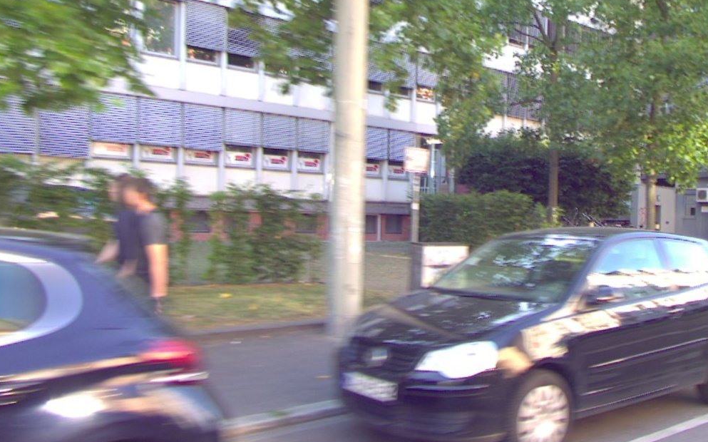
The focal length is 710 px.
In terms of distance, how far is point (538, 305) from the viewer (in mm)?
4494

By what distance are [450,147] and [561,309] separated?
16.0 meters

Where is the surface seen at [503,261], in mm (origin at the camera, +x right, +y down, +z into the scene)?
(1133, 291, 5282)

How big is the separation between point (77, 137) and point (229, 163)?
5045mm

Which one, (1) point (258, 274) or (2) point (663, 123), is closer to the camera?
(1) point (258, 274)

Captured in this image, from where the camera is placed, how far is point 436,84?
1380 cm

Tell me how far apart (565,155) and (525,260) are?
20736 mm

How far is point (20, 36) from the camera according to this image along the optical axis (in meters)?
6.84

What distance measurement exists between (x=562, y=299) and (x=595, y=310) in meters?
0.36

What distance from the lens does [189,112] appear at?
2373cm

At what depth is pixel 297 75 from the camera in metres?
9.44

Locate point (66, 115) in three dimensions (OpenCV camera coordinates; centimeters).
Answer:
(-841, -298, 2155)

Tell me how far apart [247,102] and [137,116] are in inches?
152

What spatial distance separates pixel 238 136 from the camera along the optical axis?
2483 cm

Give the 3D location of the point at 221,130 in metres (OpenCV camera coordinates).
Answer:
(-4.48, -2.94, 24.47)

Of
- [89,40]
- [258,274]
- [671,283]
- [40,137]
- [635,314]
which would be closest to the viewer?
[635,314]

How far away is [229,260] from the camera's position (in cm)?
1194

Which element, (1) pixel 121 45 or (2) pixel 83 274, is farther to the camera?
(1) pixel 121 45

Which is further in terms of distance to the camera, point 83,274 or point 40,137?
point 40,137

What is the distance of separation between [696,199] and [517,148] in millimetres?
18419

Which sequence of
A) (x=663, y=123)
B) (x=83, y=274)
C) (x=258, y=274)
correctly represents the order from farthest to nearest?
(x=663, y=123) > (x=258, y=274) > (x=83, y=274)

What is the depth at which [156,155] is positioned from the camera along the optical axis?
23386 millimetres

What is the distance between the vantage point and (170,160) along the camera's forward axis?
23.6m
